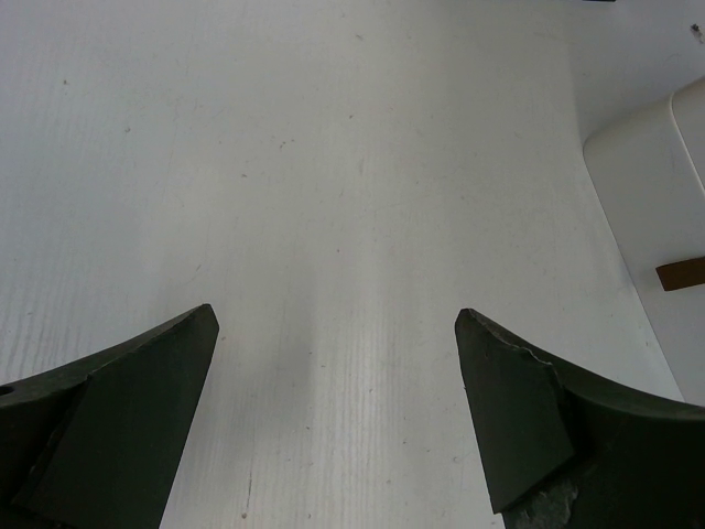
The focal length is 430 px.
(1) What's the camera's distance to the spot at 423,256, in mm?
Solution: About 294 mm from the camera.
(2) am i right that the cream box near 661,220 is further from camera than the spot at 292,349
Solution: yes
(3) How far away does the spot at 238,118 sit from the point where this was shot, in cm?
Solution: 26.1 cm, roughly.
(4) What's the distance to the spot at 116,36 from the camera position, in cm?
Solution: 24.2 cm from the camera.
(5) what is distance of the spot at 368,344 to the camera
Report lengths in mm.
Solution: The camera is 264 mm from the spot at 368,344.
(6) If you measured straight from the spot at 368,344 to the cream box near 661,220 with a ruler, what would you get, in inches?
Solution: ~10.4 in
